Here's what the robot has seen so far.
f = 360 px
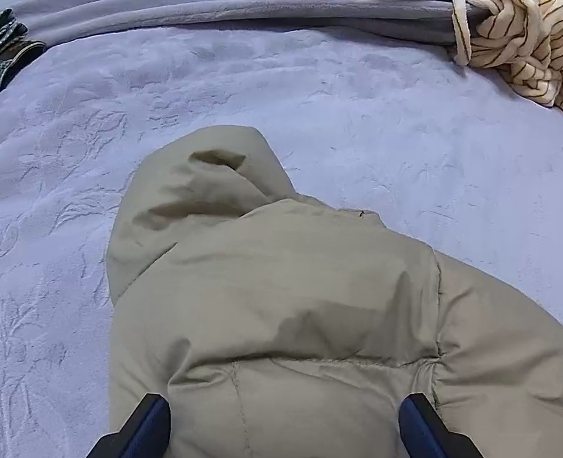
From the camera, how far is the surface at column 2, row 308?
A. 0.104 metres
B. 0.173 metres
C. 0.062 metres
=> B. 0.173 metres
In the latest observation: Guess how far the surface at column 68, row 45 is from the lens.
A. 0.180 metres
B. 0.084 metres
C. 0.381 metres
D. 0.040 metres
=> C. 0.381 metres
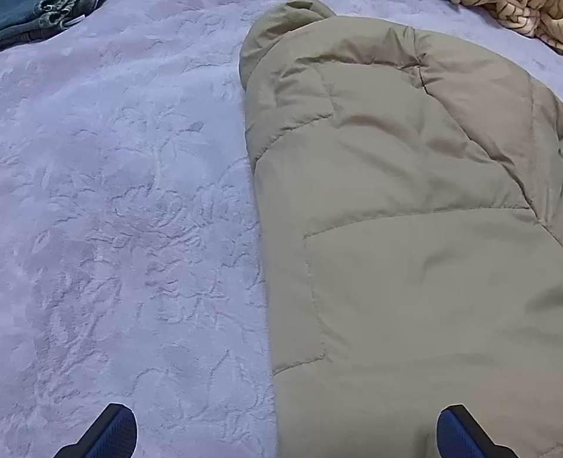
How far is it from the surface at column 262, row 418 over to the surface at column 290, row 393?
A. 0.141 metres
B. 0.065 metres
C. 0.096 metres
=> B. 0.065 metres
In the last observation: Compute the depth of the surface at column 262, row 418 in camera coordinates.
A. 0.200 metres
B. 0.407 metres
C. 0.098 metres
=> A. 0.200 metres
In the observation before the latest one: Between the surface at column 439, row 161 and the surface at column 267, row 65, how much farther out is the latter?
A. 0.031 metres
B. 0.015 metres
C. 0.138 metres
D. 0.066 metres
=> D. 0.066 metres
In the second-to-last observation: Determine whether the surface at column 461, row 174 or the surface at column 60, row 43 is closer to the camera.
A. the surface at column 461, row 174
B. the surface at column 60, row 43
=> A. the surface at column 461, row 174
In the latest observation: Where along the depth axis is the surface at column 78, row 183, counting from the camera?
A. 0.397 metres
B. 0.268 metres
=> B. 0.268 metres
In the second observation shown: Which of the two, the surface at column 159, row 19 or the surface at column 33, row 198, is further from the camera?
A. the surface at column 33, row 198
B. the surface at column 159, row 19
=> B. the surface at column 159, row 19
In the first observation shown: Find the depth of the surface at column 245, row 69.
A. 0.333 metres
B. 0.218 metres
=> A. 0.333 metres
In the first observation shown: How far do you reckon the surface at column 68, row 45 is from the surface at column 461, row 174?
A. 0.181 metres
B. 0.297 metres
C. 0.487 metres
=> C. 0.487 metres
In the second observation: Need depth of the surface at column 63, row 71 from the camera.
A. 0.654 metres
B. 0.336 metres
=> B. 0.336 metres
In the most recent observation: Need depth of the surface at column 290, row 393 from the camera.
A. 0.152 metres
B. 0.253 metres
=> A. 0.152 metres
